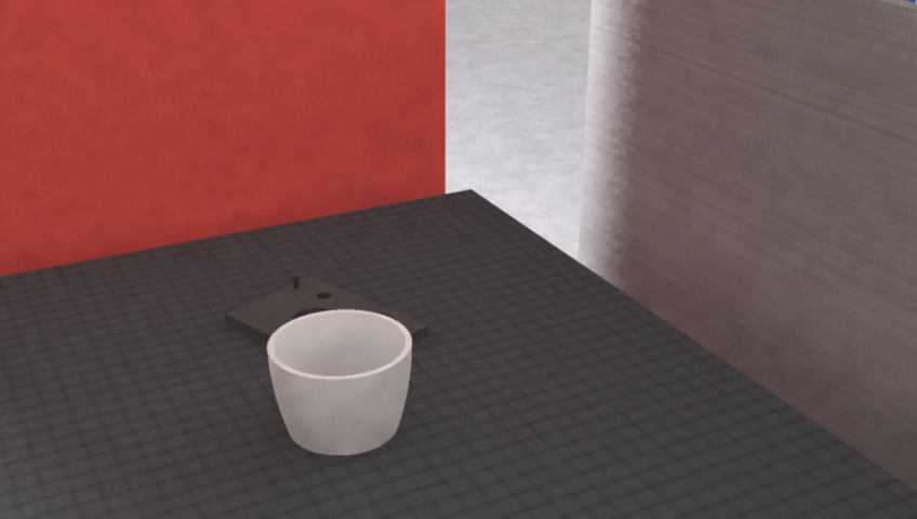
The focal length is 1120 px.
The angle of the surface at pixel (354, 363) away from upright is 11 degrees.
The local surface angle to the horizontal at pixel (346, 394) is 86 degrees.
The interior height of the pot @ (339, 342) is 7 centimeters.
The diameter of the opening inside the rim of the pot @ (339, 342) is 10 centimeters.
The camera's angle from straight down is 65 degrees.
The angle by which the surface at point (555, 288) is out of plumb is 90 degrees.
